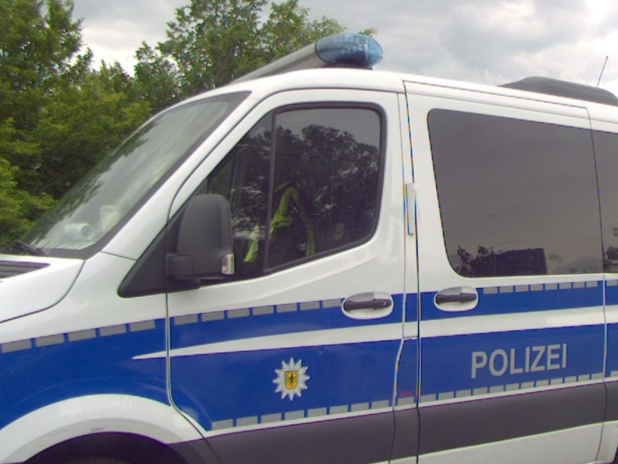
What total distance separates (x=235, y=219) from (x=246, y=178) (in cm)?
26

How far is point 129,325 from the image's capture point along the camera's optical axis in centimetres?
276

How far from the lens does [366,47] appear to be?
3474 millimetres

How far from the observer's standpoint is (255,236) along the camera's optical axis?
187 inches

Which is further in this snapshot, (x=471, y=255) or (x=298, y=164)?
(x=298, y=164)

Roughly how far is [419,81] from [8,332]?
80.7 inches

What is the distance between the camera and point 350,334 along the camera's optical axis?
316 centimetres

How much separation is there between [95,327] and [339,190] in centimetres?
143

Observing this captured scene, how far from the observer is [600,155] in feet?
15.6

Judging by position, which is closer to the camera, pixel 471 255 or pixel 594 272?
pixel 471 255

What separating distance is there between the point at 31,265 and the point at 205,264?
2135 mm

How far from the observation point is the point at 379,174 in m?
3.32

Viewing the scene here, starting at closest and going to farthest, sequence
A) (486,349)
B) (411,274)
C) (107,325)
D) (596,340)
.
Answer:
1. (107,325)
2. (411,274)
3. (486,349)
4. (596,340)

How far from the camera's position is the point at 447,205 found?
3.42 metres

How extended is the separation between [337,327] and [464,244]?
29.3 inches

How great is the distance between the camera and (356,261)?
3.22m

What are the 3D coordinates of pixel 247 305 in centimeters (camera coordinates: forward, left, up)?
(295, 24, -28)

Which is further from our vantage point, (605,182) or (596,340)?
(605,182)

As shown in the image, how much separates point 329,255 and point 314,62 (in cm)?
91

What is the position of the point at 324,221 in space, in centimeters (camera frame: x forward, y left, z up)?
(368, -8, 5)

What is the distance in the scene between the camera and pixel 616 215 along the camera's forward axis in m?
4.14

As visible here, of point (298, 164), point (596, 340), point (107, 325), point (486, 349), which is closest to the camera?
point (107, 325)

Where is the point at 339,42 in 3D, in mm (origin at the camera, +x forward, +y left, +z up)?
(3411, -142, 830)
